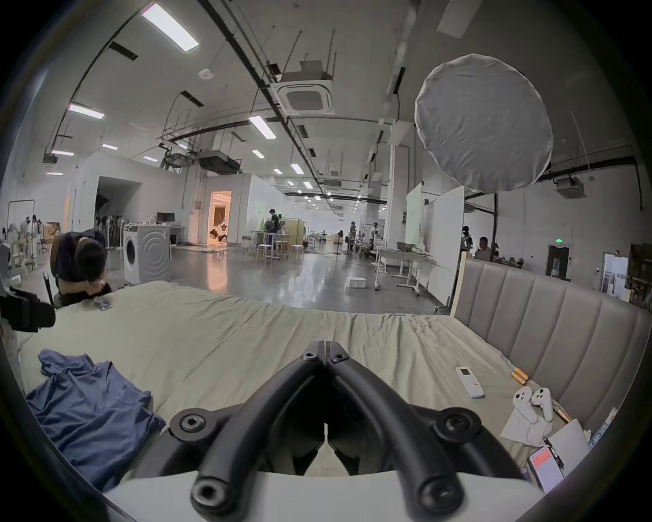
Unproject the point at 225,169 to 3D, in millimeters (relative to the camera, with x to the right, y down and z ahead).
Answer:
(-3868, -3524, 6256)

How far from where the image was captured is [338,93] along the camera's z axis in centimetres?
409.6

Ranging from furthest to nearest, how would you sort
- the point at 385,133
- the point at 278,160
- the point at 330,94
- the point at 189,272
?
the point at 278,160 > the point at 385,133 > the point at 189,272 > the point at 330,94

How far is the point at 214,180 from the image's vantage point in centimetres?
664.4

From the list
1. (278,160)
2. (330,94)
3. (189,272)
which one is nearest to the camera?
(330,94)

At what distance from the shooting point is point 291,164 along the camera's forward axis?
707.1 cm

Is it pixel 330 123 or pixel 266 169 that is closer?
pixel 330 123

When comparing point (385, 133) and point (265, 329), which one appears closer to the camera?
point (265, 329)

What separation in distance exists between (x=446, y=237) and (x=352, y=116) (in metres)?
5.139

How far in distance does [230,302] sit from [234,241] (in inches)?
266.23

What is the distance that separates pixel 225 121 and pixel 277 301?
587.9 cm

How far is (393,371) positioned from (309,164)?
326.57 inches

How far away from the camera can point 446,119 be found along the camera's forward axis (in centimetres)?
74.5

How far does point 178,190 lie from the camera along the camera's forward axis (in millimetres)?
5928

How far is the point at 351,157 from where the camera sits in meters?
7.174

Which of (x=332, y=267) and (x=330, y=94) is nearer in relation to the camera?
(x=330, y=94)

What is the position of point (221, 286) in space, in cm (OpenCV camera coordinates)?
(-163.0, 39.6, 270.5)

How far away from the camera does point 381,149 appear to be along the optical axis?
615.4 cm

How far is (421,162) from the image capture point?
542.1 centimetres

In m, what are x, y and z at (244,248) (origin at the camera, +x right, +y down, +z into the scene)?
(-2.886, -0.434, 6.423)

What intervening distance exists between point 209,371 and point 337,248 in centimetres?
666.0

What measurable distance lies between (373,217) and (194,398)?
7.525 metres

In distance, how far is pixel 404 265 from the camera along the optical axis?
499.0 cm
